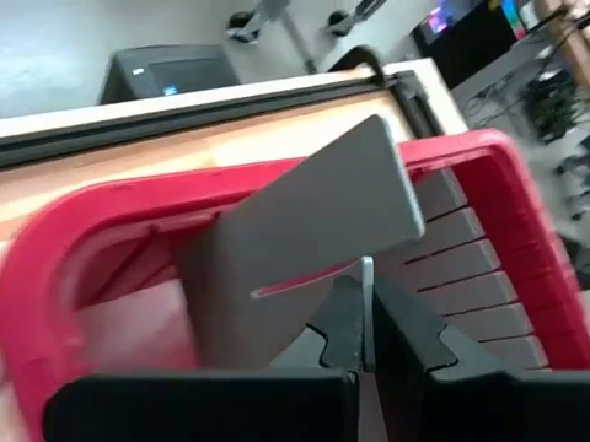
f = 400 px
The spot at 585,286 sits 21.1 in from the camera.
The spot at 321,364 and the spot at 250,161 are 16.8 in apart.
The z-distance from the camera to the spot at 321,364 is 2.4 in.
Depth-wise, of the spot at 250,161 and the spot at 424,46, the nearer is the spot at 250,161.
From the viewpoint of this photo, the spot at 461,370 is 2.2 in away.
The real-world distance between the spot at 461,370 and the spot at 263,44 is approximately 68.7 in.
